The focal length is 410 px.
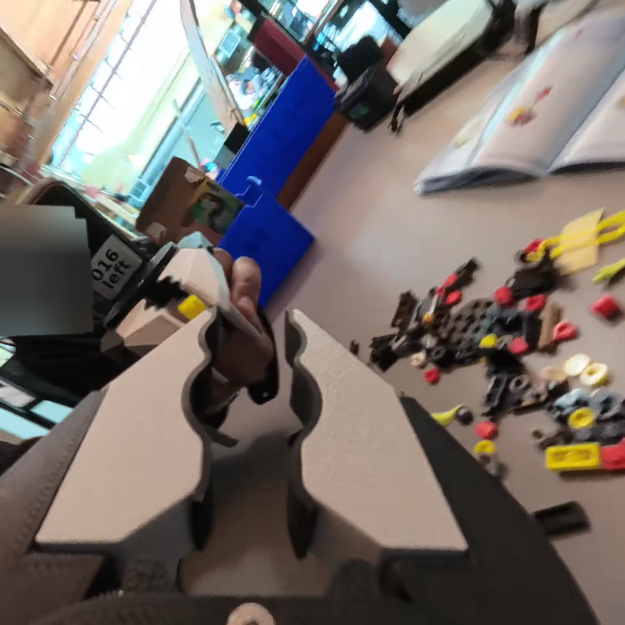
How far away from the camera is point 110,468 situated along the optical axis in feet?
0.224

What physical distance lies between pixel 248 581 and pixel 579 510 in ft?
0.671

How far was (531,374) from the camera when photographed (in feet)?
0.652

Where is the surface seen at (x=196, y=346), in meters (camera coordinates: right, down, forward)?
(-0.032, 0.010, 0.106)

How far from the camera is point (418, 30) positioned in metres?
0.777

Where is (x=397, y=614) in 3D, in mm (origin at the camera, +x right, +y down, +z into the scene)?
(10, 38, 50)

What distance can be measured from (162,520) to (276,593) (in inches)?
8.52

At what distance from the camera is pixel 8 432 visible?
3.055 meters

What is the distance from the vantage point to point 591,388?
0.175 metres

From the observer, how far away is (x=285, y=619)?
4.8 cm

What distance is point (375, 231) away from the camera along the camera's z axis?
16.86 inches

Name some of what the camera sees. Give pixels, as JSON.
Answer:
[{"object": "yellow brick", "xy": [192, 306]}]

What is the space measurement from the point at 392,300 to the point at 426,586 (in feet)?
0.904

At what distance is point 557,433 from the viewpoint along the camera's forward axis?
169 mm
